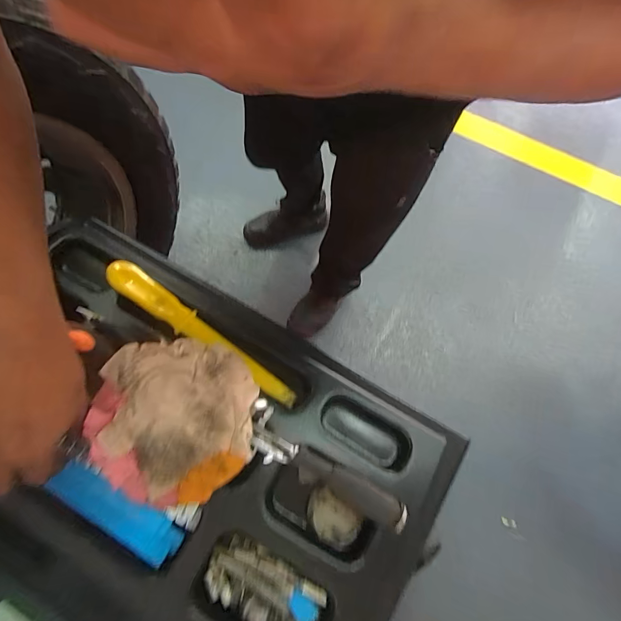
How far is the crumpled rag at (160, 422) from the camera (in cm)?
36.1
